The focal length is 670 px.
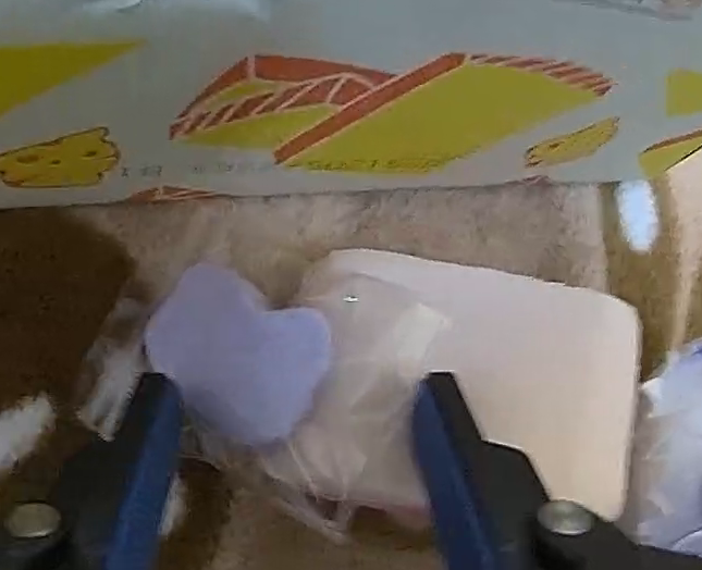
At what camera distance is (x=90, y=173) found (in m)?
0.131

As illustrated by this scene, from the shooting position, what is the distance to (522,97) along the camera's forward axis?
0.133 meters

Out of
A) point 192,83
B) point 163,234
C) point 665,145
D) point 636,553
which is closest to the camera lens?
point 636,553

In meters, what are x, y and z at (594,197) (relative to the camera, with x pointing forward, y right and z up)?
(0.211, 0.081, 0.028)

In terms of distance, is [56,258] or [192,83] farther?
[56,258]

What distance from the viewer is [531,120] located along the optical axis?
0.477 feet

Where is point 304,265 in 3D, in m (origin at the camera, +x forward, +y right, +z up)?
(0.169, -0.012, 0.005)

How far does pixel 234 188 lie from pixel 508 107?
0.215 feet

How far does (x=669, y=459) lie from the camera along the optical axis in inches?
5.73

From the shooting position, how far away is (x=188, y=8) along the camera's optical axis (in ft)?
0.274

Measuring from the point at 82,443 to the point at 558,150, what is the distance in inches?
5.48

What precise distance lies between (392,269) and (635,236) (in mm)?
118

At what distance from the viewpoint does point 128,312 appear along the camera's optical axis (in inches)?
5.97

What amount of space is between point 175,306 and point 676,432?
12.0 centimetres

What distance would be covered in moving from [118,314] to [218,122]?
2.24 inches

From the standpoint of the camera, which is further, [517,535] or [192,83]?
[192,83]

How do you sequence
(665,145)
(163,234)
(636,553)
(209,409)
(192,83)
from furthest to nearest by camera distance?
(665,145), (163,234), (209,409), (192,83), (636,553)

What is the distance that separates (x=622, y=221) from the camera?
215 millimetres

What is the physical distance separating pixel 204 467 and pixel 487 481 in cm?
8.0

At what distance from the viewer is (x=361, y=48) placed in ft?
0.338

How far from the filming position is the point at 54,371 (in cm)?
14.4

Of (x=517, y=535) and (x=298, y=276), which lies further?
(x=298, y=276)

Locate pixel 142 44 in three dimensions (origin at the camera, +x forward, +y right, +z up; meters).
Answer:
(0.090, -0.030, 0.035)
